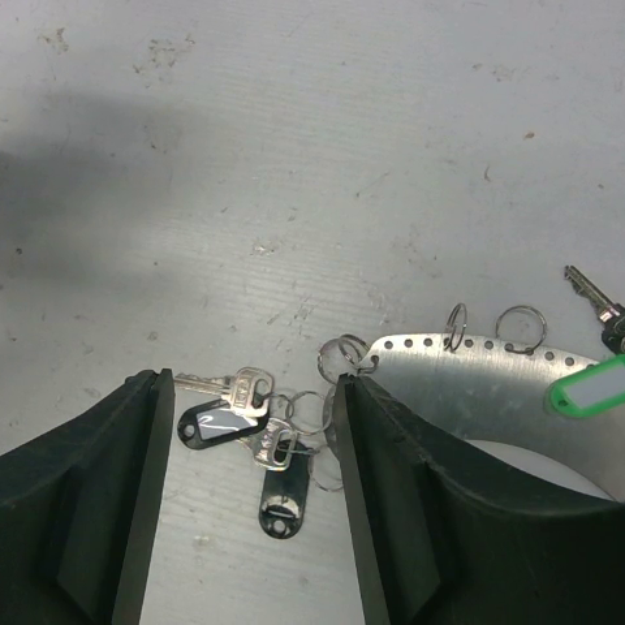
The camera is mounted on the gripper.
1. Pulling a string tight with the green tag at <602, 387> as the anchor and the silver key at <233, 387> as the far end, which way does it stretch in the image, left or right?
left
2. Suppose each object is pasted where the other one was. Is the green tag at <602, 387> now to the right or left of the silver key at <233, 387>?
left
